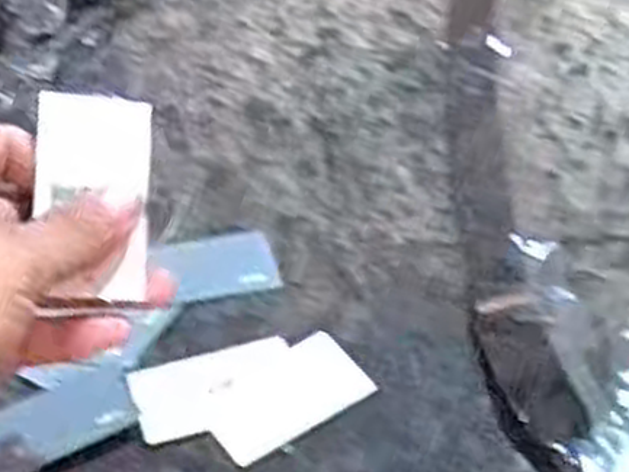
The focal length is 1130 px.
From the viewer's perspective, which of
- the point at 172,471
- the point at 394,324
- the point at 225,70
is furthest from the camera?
the point at 225,70

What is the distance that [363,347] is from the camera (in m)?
0.512

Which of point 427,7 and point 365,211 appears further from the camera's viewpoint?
point 427,7

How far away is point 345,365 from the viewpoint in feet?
1.656

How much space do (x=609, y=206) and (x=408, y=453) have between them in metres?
0.191

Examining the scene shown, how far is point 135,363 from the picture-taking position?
0.503 m

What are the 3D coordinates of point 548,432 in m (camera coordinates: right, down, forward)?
(0.099, 0.083, 0.479)

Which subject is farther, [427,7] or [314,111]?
[427,7]

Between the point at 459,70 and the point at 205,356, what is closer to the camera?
the point at 205,356

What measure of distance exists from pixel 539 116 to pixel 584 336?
170mm

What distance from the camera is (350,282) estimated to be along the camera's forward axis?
540 mm

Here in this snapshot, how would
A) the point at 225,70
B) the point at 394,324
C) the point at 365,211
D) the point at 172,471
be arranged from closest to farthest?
the point at 172,471
the point at 394,324
the point at 365,211
the point at 225,70

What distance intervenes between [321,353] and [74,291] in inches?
5.78

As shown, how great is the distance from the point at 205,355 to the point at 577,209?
211 mm

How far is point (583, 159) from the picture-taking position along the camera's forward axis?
60.9 cm

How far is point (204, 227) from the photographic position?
565 millimetres

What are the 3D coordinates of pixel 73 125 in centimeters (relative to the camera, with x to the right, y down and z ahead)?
(-8.5, -3.9, 40.3)

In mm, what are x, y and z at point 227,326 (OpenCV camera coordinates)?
(-40, 41, 520)

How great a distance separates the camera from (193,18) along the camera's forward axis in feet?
2.255

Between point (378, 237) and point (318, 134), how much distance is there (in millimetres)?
85

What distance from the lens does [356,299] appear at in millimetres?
533

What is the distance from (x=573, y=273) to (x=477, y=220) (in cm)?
5.8

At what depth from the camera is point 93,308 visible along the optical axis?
397 mm
